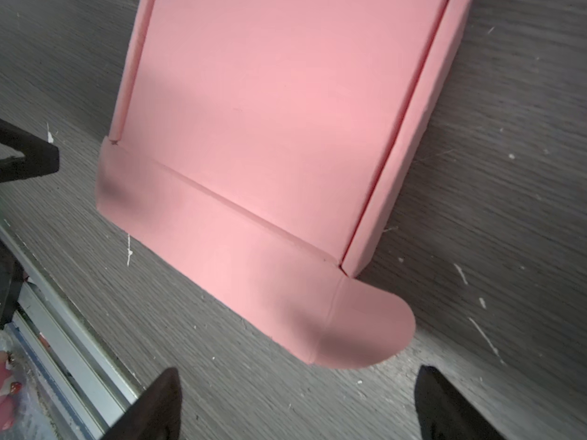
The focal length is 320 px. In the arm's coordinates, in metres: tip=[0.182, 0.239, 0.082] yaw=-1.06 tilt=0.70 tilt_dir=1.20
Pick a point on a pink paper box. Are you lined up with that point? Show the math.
Pink paper box: at (291, 57)
Going straight down, the gripper lands at: (334, 346)
Gap right in the image ≈ -0.016 m
Gap up in the image ≈ 0.109 m
Image right, in the arm's axes = (cos(yaw), sin(yaw)) = (cos(-1.06), sin(-1.06)) = (0.489, -0.872)
Image up, in the arm's axes = (-sin(yaw), cos(yaw)) = (0.872, 0.489)
Move = gap right × image right + gap up × image up = -0.016 × (0.489, -0.872) + 0.109 × (0.872, 0.489) = (0.087, 0.067) m
Goal = tip + move = (0.182, 0.239) + (0.087, 0.067) = (0.269, 0.306) m
Distance to move = √(0.087² + 0.067²) = 0.110 m
Lined up (within 0.02 m)? 0.110 ≥ 0.02, so no
